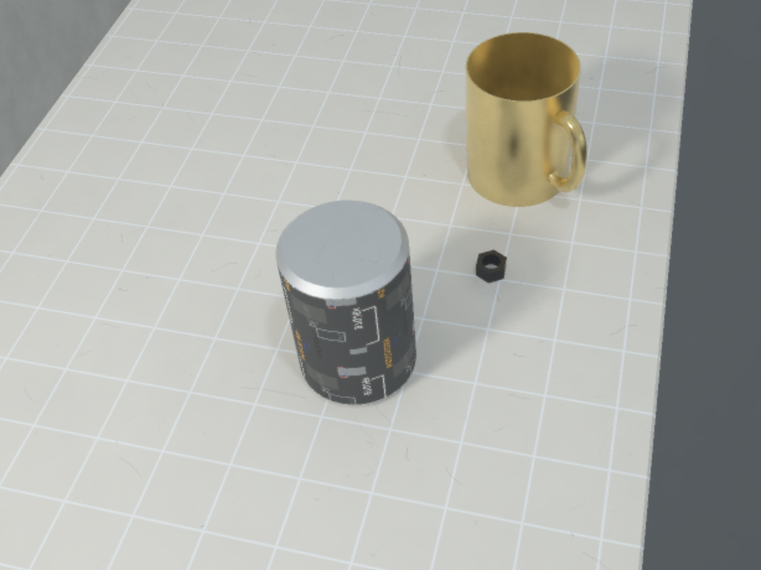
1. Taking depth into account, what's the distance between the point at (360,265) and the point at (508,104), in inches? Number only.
7
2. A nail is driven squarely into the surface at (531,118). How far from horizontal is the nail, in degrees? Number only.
0
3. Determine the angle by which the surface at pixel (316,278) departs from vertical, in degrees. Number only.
89
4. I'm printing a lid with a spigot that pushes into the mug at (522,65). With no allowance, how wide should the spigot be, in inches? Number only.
3
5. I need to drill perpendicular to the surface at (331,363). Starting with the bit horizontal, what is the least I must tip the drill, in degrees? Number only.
0
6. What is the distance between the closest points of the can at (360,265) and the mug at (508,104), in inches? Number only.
5
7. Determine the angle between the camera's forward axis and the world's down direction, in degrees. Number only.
41
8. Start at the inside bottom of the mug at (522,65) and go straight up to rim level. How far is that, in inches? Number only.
4
